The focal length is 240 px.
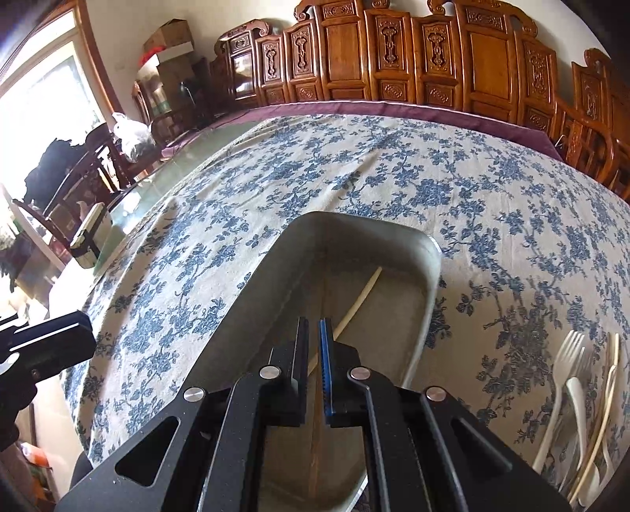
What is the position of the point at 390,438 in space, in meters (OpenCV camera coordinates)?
(0.020, 0.046, 0.050)

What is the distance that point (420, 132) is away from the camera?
0.388m

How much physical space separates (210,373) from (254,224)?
198mm

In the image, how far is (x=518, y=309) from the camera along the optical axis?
157 millimetres

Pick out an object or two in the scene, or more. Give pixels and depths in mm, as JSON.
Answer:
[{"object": "pale wooden chopstick", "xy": [355, 306], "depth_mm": 197}]

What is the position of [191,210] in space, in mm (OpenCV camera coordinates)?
(-207, -94, 365)

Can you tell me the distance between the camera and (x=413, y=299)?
18.8 centimetres

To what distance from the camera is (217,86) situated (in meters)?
1.313

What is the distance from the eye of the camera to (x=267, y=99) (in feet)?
4.027

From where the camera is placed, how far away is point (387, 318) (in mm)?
184

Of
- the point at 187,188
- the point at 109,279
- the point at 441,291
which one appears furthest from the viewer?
the point at 187,188

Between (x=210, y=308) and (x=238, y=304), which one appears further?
(x=210, y=308)

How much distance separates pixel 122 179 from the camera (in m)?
1.030

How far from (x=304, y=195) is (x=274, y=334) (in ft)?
0.628

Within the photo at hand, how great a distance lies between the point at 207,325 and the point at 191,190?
32.0 cm

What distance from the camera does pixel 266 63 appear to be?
1063mm

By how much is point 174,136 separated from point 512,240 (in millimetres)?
1771

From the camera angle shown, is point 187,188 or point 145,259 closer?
point 145,259
